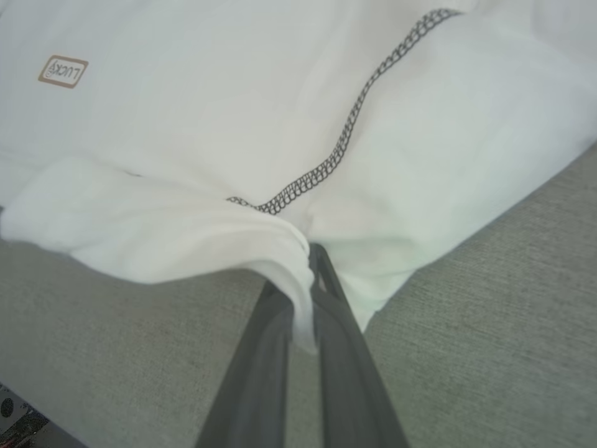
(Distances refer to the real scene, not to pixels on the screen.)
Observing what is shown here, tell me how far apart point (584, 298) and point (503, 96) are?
7.9cm

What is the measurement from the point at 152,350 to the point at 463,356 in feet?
0.45

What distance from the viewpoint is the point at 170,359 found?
143 mm

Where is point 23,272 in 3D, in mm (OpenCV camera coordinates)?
(-161, 28, 172)

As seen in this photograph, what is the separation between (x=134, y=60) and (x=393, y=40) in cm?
14.4

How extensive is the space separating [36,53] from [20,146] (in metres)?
0.07

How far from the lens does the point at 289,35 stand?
0.495 feet

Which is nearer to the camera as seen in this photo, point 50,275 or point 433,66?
point 433,66

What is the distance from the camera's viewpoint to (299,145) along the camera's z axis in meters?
0.14

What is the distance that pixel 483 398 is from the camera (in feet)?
0.36

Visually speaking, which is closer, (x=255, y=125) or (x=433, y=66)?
(x=433, y=66)

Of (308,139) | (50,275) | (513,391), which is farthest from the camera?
(50,275)

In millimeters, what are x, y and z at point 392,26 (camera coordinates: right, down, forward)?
(42, -88, 136)

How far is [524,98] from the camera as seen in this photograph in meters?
0.11

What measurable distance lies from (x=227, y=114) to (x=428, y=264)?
0.379 feet

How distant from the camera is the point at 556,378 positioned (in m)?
0.11

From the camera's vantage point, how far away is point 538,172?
11.6 cm

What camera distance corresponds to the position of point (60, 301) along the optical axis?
0.538ft

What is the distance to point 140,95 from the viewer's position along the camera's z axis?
0.17 meters

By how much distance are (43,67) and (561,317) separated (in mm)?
312

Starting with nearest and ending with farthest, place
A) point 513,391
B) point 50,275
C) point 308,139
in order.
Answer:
point 513,391 → point 308,139 → point 50,275

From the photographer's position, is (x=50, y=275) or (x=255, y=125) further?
(x=50, y=275)

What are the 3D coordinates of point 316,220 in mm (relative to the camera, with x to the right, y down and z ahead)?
(7, -1, 121)
